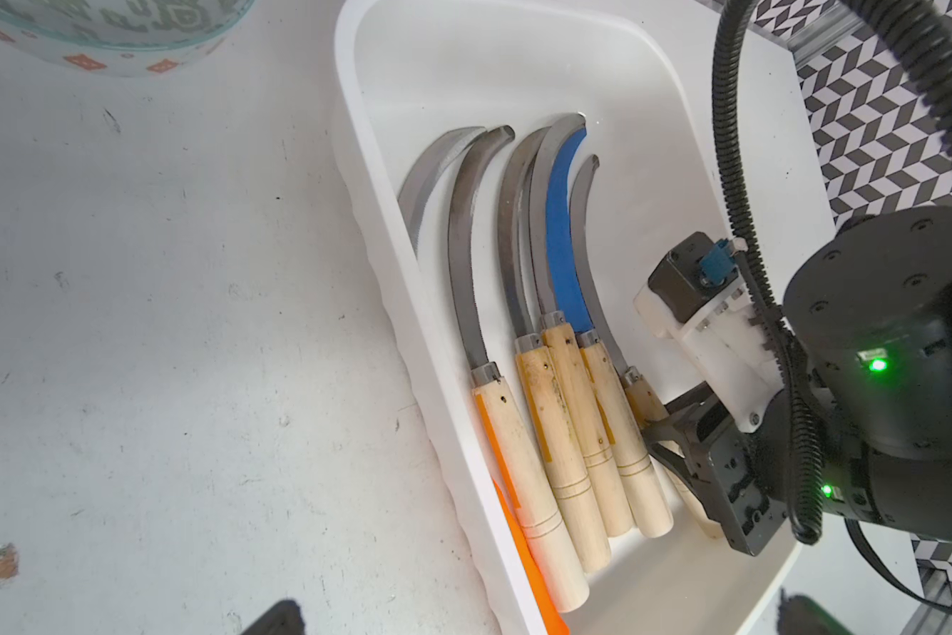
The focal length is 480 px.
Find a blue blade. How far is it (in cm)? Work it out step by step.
Pixel: (556, 206)
Edge pixels: (564, 144), (571, 324)
Span in pixels = sqrt((571 - 564)^2 + (324 - 144)^2) = 180 px
Real span: about 12.7 cm
Distance = focal length * real span / span in pixels = 480 * 12.7 / 180 = 33.9 cm
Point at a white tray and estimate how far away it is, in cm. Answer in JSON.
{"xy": [451, 54], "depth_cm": 28.4}
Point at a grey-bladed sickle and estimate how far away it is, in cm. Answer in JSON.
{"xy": [446, 150], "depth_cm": 30.4}
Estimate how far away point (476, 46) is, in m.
0.29
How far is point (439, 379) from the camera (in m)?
0.20
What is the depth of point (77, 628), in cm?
17.2
